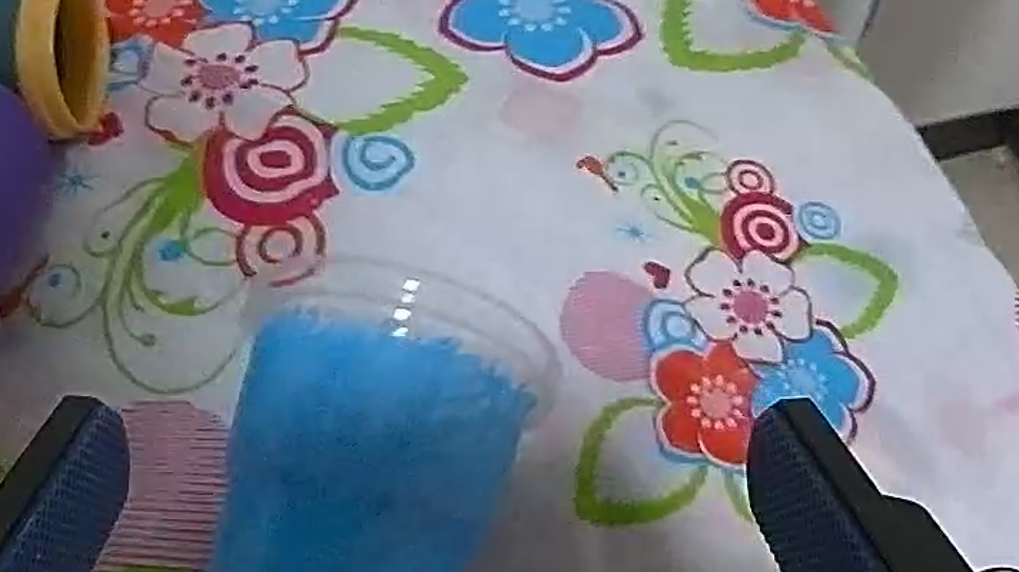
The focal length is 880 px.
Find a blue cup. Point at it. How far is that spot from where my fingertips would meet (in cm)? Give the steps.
Where the fingertips would meet: at (442, 414), depth ≈ 12.9 cm
Blue cup: at (389, 391), depth ≈ 16.9 cm
Ahead = object depth − fingertip depth = 16.9 − 12.9 = 4.0 cm
Right of the fingertips ≈ -1.0 cm
Down from the fingertips ≈ 0.6 cm
Distance = √(ahead² + right² + down²) = √(4.0² + (-1.0)² + 0.6²) = 4.2 cm
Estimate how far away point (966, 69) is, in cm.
113.1
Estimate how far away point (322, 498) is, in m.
0.165
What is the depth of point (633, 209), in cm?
28.5
